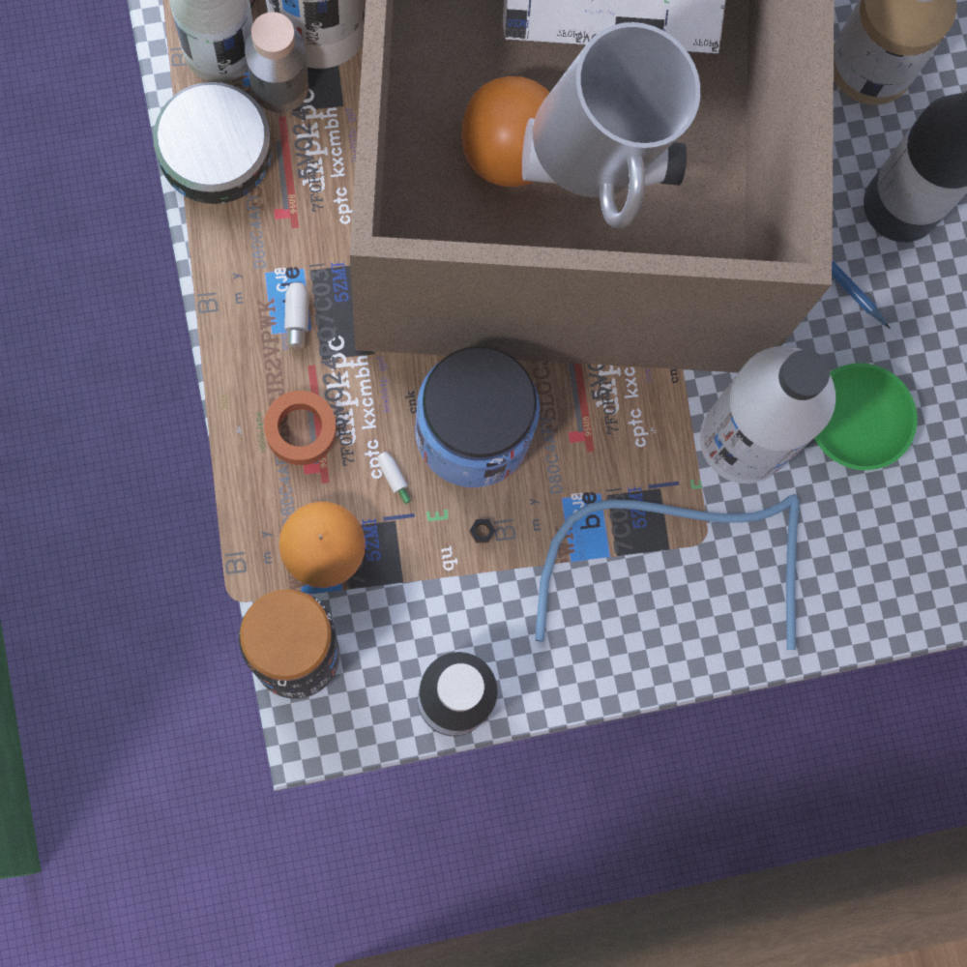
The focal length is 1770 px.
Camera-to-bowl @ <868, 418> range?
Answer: 1.31 m.
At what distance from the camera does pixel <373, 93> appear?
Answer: 1.11 m.
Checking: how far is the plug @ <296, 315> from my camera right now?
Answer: 1.29 m.
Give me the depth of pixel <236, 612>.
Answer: 2.00 m.
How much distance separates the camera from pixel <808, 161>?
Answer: 1.13 m.
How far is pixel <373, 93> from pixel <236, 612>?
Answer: 1.00 m.
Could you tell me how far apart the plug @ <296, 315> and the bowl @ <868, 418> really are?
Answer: 0.43 m.
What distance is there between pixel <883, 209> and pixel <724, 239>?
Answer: 0.12 m.
